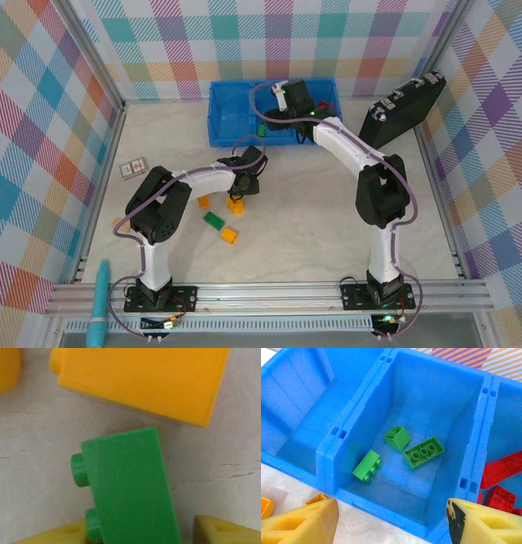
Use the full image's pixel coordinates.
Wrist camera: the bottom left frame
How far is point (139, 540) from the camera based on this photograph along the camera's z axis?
0.212 ft

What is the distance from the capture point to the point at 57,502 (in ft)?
0.32

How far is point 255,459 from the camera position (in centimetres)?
9.3

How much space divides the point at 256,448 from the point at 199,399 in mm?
47

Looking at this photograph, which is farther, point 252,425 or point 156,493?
point 252,425

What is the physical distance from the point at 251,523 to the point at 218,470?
0.03 m

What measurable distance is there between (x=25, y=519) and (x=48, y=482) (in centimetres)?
1.7

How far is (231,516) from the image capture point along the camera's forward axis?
95 millimetres

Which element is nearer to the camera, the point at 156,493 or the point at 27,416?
the point at 156,493

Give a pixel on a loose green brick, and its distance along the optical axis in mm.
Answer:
(129, 504), 64 mm

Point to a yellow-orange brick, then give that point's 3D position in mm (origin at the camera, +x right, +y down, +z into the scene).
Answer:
(148,357), at (4, -21, 59)

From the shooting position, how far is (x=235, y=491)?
0.09m

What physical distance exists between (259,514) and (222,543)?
0.04 metres

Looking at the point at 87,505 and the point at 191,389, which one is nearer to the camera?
the point at 191,389

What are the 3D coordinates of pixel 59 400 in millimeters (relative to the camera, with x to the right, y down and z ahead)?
(-26, -16, 92)

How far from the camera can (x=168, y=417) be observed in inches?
2.44

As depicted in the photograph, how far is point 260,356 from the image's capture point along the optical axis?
89 millimetres

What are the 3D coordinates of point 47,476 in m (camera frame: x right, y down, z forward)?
(-0.030, 0.011, 0.095)

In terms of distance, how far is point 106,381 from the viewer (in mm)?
60
